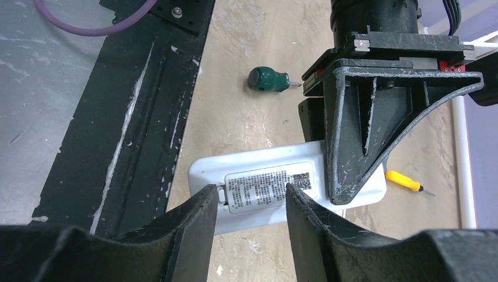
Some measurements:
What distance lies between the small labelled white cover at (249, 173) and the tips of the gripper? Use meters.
roughly 0.010 meters
